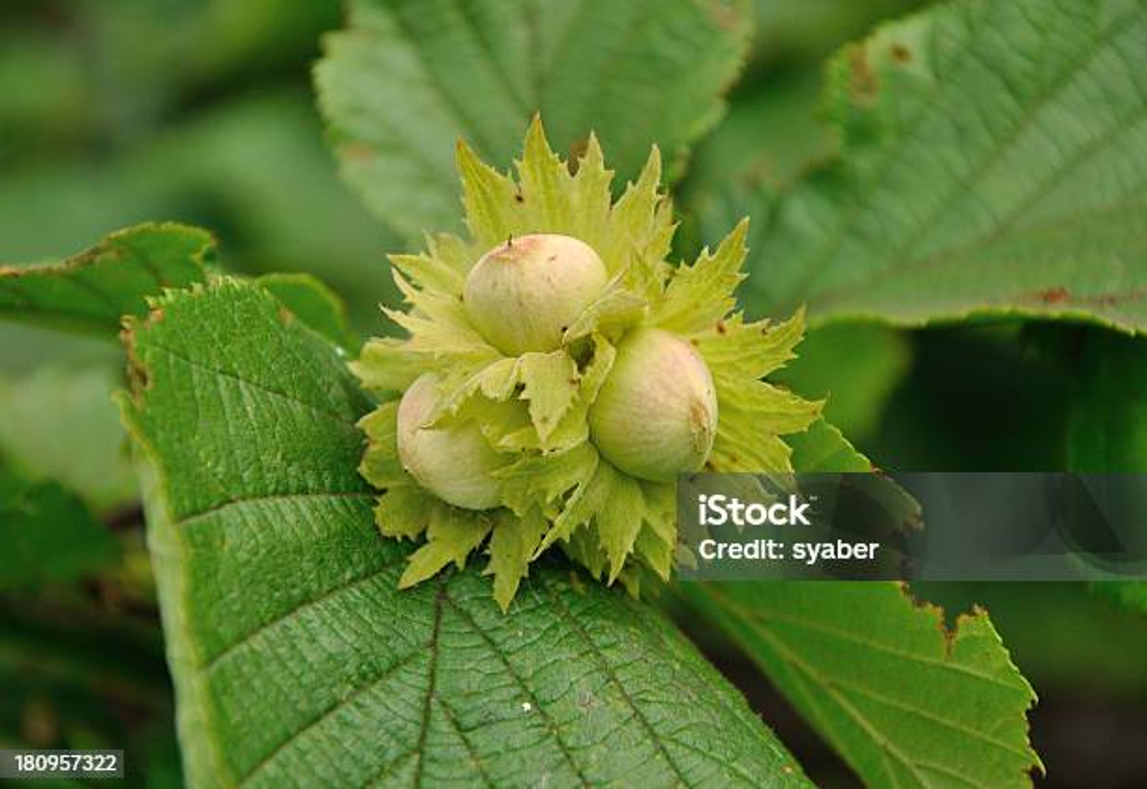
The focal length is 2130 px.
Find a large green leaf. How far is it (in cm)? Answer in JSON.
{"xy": [883, 664], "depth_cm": 26.0}
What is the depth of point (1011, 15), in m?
0.31
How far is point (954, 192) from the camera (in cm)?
31.4
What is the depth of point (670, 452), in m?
0.23
